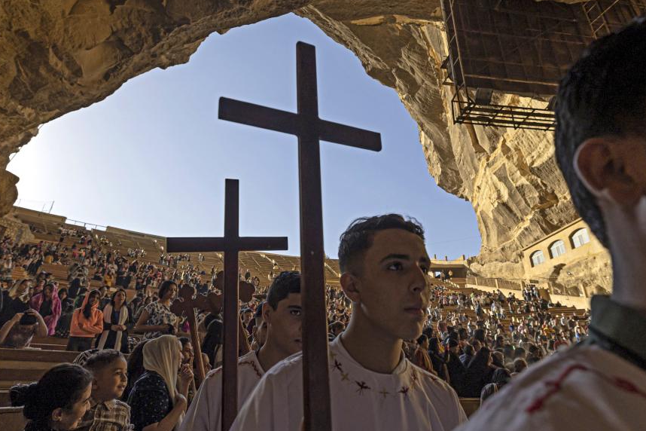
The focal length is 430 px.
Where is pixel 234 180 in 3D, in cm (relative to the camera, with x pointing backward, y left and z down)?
(-281, 59, -24)

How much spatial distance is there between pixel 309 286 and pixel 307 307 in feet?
0.23

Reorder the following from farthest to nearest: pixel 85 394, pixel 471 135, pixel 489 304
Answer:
pixel 471 135
pixel 489 304
pixel 85 394

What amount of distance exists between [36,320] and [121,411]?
430 centimetres

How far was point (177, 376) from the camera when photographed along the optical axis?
135 inches

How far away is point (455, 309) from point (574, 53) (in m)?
14.0

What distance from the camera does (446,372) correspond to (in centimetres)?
626

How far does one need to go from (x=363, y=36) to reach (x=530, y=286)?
17.0 meters

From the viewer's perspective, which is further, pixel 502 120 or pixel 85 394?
pixel 502 120

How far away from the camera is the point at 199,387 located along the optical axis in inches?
95.0

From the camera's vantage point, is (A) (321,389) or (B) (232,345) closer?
(A) (321,389)

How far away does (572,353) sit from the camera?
2.07 feet

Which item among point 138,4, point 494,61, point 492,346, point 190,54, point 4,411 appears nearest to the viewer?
point 4,411

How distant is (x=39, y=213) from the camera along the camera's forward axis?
28.8m

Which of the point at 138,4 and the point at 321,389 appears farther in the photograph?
the point at 138,4

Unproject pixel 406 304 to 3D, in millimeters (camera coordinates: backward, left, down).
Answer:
(-1784, -331, 353)

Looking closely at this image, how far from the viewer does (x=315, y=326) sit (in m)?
1.42

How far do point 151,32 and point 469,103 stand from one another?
867 cm

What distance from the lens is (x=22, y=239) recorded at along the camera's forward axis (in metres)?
22.5

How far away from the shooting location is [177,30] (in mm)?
6457

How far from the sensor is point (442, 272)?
3374 cm

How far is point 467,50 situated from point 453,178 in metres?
22.3

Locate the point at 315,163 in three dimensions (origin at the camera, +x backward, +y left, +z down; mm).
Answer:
(-1738, 32, -215)
